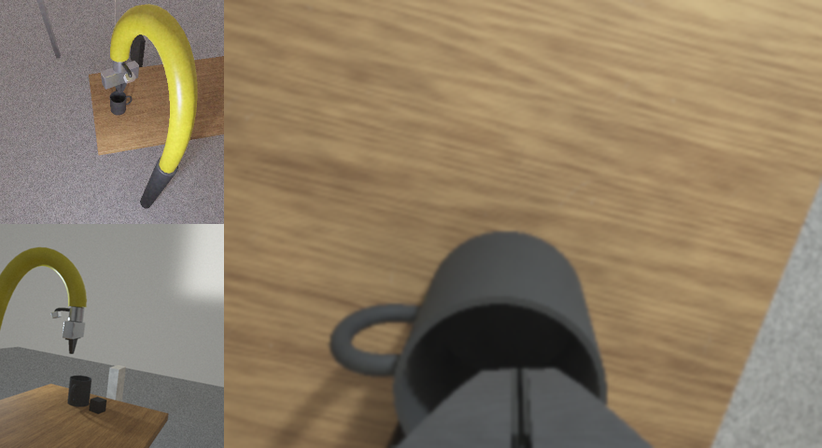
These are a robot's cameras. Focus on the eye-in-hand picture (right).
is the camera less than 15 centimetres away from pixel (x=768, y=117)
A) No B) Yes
A) No
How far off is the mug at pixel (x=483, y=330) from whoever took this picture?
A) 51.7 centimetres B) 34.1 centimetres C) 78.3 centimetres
B) 34.1 centimetres
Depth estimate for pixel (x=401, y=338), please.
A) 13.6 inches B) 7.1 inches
A) 13.6 inches
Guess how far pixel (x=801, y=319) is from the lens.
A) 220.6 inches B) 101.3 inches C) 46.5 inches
C) 46.5 inches
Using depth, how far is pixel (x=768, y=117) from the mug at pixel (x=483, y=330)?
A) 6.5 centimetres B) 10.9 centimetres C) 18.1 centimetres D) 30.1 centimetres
C) 18.1 centimetres
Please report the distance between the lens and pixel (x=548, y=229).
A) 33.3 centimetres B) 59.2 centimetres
A) 33.3 centimetres
